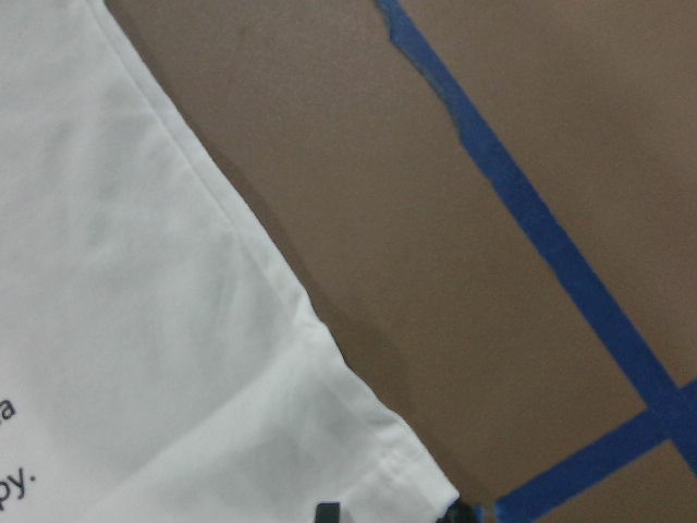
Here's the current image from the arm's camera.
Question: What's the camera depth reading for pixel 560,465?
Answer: 5.8 in

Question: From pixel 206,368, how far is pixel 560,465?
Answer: 4.4 in

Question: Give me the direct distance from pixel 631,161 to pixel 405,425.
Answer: 4.1 in

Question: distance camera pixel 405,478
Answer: 6.0 in

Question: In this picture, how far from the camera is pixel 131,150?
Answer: 6.9 in

